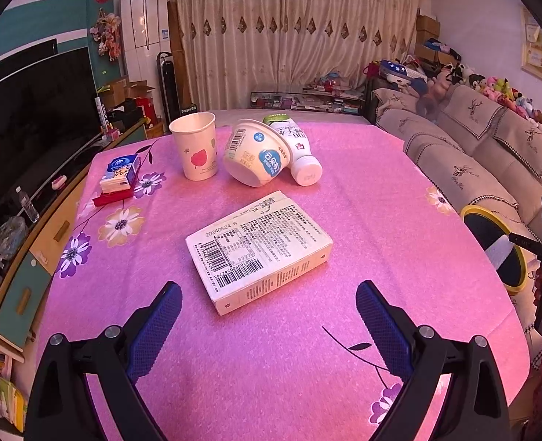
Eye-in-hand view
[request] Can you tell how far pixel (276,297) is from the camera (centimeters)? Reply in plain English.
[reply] In this image, the depth of pixel (276,297) is roughly 19.3 cm.
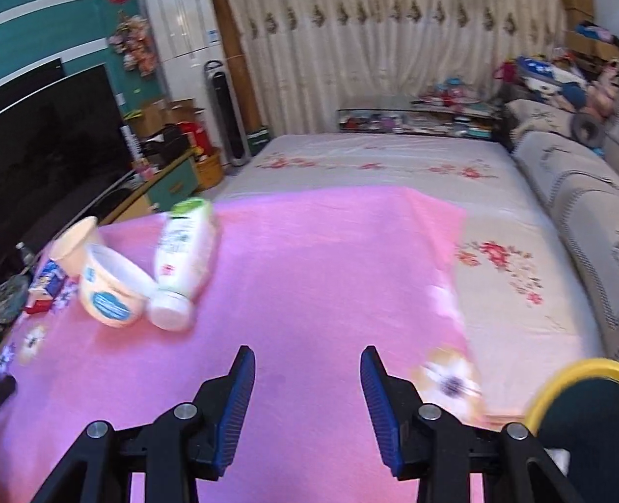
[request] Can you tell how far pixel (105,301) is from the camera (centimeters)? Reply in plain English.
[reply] In this image, the depth of pixel (105,301) is roughly 22.7 cm.
